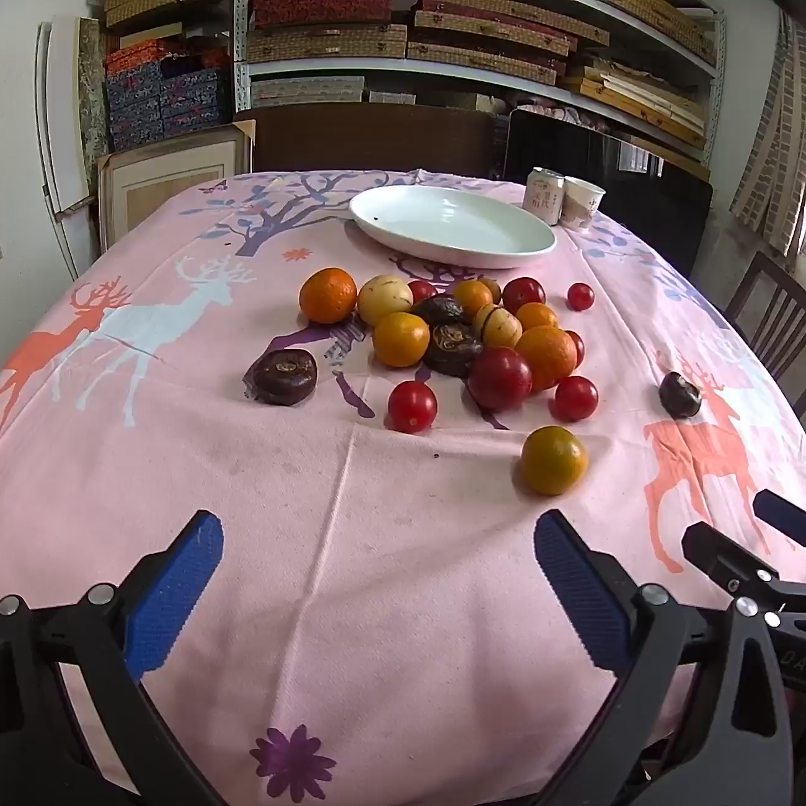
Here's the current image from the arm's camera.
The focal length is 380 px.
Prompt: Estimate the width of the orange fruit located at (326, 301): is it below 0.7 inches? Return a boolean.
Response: False

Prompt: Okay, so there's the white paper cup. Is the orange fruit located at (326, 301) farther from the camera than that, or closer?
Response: Closer

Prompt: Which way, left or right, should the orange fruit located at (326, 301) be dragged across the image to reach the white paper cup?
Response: Right

